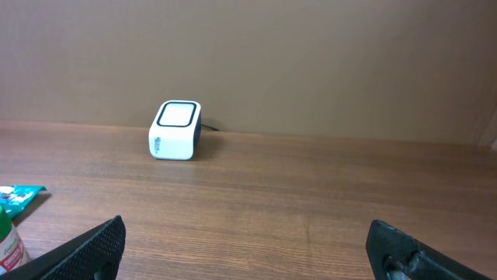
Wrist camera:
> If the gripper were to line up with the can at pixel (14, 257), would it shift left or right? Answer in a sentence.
The lateral correction needed for the can at pixel (14, 257) is to the left.
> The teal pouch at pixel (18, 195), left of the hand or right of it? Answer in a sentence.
From the hand's current position, the teal pouch at pixel (18, 195) is to the left.
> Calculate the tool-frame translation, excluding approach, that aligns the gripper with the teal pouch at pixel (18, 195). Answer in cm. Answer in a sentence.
To line the gripper up with the teal pouch at pixel (18, 195) in its own frame, it should move 33.9 cm left and 15.8 cm down.
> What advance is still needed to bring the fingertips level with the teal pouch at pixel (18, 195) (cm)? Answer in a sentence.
The forward offset of the teal pouch at pixel (18, 195) from the gripper's fingertips along the approach axis is 22.7 cm.
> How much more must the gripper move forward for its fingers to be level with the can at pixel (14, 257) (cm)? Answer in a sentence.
In the pointing direction, the distance still to close between the jaws and the can at pixel (14, 257) is 10.1 cm.
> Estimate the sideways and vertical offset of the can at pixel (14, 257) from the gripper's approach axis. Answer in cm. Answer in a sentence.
The alignment correction needed for the can at pixel (14, 257) in the gripper's frame is 22.7 cm left and 13.5 cm down.
